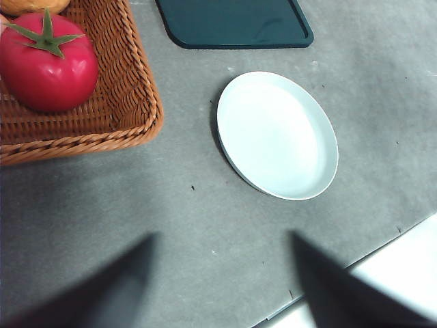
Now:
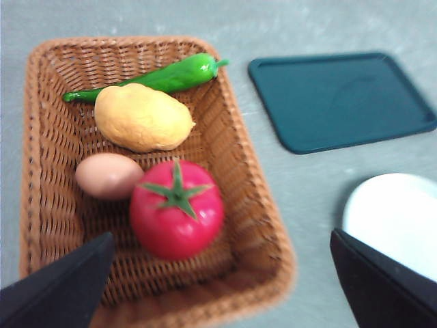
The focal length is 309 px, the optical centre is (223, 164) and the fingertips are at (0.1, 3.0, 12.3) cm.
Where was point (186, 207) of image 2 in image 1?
[56, 50]
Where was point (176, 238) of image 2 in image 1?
[44, 76]
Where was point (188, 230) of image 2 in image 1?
[56, 71]
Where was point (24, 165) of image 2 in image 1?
out of view
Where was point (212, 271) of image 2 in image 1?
[91, 132]
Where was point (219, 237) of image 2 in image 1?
[99, 105]
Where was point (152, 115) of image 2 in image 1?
out of view
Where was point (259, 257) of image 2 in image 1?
[133, 114]
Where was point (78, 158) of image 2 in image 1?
out of view
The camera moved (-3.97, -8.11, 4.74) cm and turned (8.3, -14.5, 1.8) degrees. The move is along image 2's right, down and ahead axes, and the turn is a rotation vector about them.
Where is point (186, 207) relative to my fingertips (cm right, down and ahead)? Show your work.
Match in image 1: (56, 50)
Lens distortion: small
Corrected for the turn = (56, 50) rotated by (-8.3, 14.5, -1.8) degrees = (149, 110)
Shift in y = 110 − 207 = -97 px
Pixels from centre = 110 − 164 = -54 px
Depth = (focal length × move down − pixels from centre × move ahead) ÷ shift = (309 × (-8.11) − (-54) × 4.74) ÷ (-97) = (-2505.99 − (-255.96)) ÷ (-97) = -2250.03 ÷ (-97) = 23.2 cm
Right of the camera = (x − centre x) × depth ÷ focal length = (186 − 223) × 23.2 ÷ 309 = -2.8 cm
Down from the camera = (y − centre y) × depth ÷ focal length = (207 − 164) × 23.2 ÷ 309 = 3.2 cm
From the fingertips = (right, down, depth) − fingertips = (-2.8, 3.2, 23.2) − (0.1, 3.0, 12.3) = (-2.9, 0.2, 10.9) cm
If I closed now, would that point be between the fingertips? no
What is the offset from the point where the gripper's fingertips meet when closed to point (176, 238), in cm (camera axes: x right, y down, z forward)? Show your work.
Match in image 1: (44, 76)
Lens distortion: small
Corrected for the turn = (44, 76) rotated by (-8.3, 14.5, -1.8) degrees = (139, 133)
Shift in y = 133 − 238 = -105 px
Pixels from centre = 133 − 164 = -31 px
Depth = (focal length × move down − pixels from centre × move ahead) ÷ shift = (309 × (-8.11) − (-31) × 4.74) ÷ (-105) = (-2505.99 − (-146.94)) ÷ (-105) = -2359.05 ÷ (-105) = 22.5 cm
Right of the camera = (x − centre x) × depth ÷ focal length = (176 − 223) × 22.5 ÷ 309 = -3.4 cm
Down from the camera = (y − centre y) × depth ÷ focal length = (238 − 164) × 22.5 ÷ 309 = 5.4 cm
From the fingertips = (right, down, depth) − fingertips = (-3.4, 5.4, 22.5) − (0.1, 3.0, 12.3) = (-3.5, 2.4, 10.2) cm
If I closed now, would that point be between the fingertips? no
